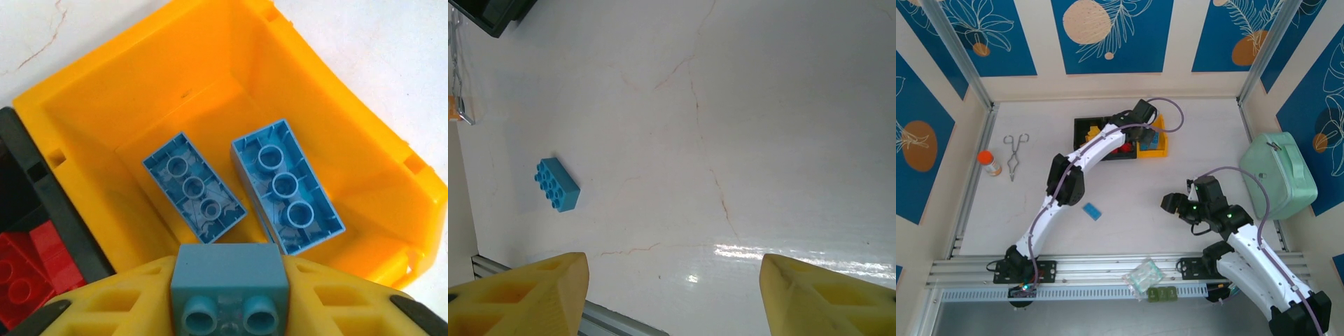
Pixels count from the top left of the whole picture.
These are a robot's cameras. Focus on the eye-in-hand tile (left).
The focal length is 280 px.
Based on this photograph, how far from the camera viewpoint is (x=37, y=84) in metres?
0.118

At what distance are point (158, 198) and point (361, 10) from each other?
0.677ft

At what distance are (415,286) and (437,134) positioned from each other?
4.07 inches

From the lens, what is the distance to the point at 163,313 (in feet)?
0.233

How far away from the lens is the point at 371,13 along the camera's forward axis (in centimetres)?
20.9

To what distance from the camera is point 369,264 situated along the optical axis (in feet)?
0.464

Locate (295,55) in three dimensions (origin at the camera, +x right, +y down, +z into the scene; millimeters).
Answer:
(31, -49, 121)

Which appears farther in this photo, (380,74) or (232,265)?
(380,74)

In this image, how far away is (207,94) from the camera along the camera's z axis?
19.4cm

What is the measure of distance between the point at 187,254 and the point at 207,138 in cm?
11.8

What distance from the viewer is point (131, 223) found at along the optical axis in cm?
12.1

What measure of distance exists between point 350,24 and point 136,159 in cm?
18.8

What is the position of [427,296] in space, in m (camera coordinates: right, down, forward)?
(0.126, 0.080, 0.169)

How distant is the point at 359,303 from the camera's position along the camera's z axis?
0.219 feet

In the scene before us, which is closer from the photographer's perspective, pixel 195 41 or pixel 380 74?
pixel 195 41

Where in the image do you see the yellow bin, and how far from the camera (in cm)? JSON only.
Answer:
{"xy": [350, 140], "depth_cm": 12.5}

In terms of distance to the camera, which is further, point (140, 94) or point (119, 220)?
point (140, 94)

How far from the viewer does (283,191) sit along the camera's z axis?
0.143 metres
